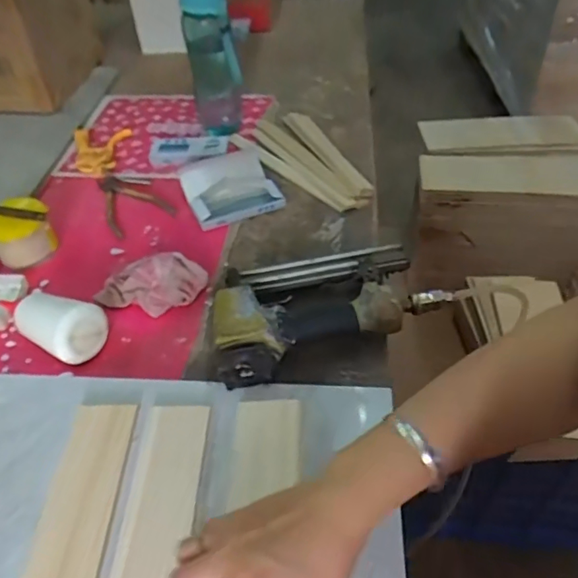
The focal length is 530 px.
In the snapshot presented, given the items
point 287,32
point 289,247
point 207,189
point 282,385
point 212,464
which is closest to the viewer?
point 212,464

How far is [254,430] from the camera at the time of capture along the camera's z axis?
44.8 cm

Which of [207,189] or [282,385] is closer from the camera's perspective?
[282,385]

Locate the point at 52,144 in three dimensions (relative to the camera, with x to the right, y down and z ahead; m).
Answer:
(-0.403, -0.247, 0.896)

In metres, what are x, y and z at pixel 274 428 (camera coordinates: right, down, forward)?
(-0.012, 0.118, 0.445)

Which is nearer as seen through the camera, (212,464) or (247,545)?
(247,545)

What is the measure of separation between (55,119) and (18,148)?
8.3 centimetres

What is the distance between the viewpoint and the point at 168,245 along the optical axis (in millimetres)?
717

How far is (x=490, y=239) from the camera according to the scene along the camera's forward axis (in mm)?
892

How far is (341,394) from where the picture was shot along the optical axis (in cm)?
49.7

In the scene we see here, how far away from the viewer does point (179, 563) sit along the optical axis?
1.199 ft

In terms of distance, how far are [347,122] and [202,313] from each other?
45.2 cm

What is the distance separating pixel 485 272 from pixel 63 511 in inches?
30.37

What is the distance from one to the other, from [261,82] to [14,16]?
428 mm

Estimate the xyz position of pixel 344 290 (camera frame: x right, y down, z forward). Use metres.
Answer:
(0.063, 0.002, 0.594)

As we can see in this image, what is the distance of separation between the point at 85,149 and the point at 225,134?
9.07 inches

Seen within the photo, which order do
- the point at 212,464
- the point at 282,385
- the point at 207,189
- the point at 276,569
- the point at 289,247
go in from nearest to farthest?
1. the point at 276,569
2. the point at 212,464
3. the point at 282,385
4. the point at 289,247
5. the point at 207,189

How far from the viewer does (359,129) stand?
2.871 ft

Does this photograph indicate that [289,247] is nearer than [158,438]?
No

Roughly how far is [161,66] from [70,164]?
1.246 feet

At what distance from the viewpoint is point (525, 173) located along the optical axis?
3.004 feet

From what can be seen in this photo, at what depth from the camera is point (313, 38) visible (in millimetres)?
1292

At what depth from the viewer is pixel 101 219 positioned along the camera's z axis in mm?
750
